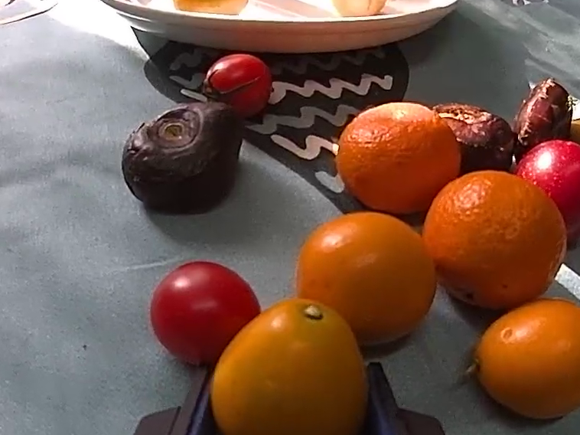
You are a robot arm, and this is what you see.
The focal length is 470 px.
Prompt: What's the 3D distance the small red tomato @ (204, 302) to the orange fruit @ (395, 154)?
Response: 7.8 cm

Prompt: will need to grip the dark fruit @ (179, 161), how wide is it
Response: 4.2 cm

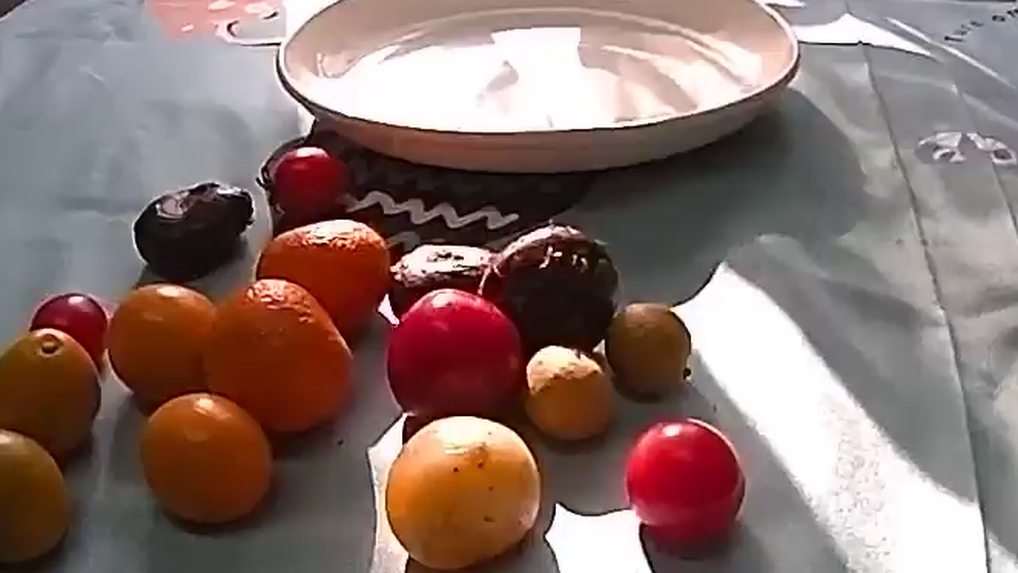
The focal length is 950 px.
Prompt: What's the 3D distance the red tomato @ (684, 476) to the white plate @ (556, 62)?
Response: 31.4 cm

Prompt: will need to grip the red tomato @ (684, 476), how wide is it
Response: 3.0 cm

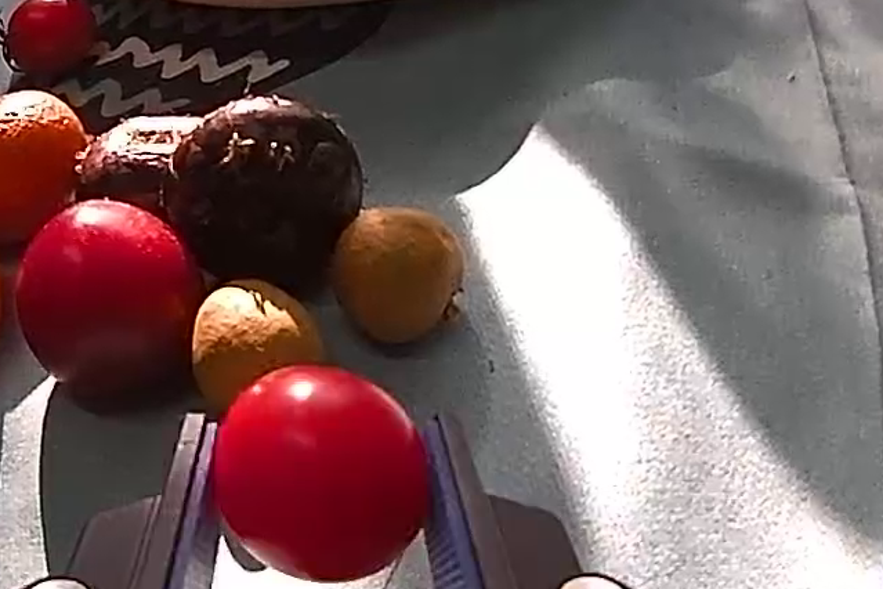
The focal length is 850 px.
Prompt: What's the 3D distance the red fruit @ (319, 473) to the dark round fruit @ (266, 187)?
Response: 7.8 cm

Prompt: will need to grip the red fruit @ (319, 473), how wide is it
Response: 3.0 cm

